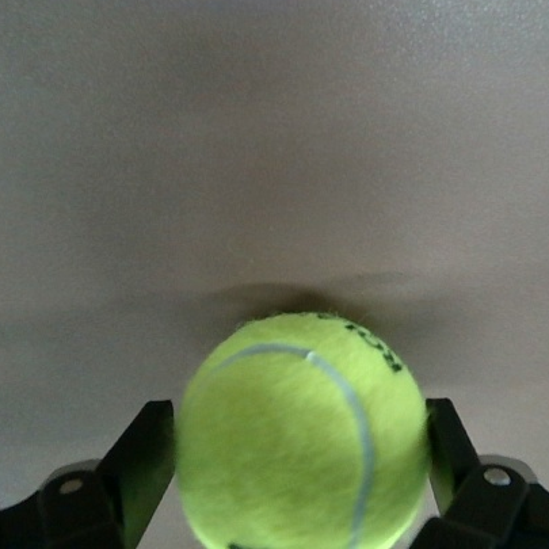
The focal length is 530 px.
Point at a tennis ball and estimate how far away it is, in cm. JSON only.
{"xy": [301, 416], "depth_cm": 11.5}
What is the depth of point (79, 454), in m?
0.18
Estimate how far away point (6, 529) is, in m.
0.10
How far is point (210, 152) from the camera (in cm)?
14.0
